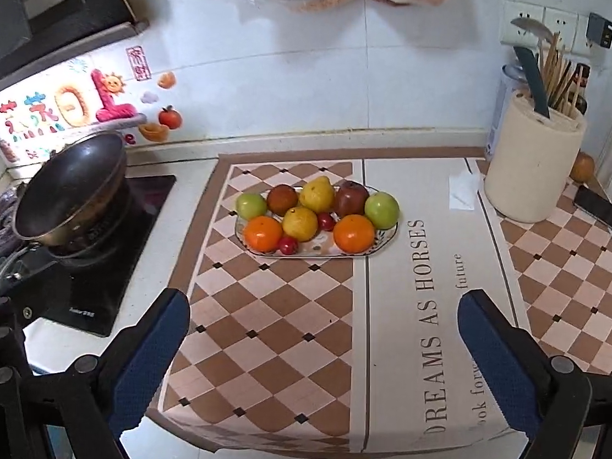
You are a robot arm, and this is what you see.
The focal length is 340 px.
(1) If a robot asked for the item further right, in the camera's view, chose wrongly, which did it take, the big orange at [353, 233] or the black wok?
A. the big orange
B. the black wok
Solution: B.
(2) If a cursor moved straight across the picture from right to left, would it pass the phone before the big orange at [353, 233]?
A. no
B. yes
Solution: B.
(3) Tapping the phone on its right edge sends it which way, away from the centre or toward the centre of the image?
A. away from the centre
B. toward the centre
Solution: B.
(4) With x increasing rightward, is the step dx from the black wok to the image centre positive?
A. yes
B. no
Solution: A.
